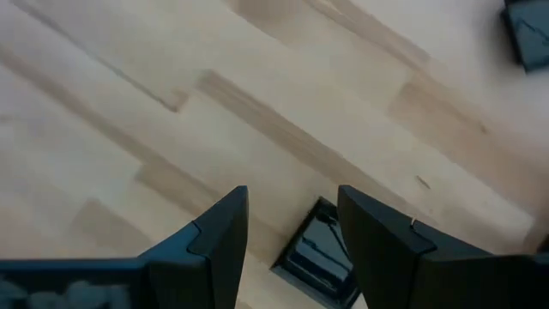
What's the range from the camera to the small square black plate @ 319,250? about 196 mm
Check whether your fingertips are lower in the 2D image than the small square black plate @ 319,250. no
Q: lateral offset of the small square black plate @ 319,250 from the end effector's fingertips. right: 22 mm
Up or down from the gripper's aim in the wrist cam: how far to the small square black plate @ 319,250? down: 78 mm
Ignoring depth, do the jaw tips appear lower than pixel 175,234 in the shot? no
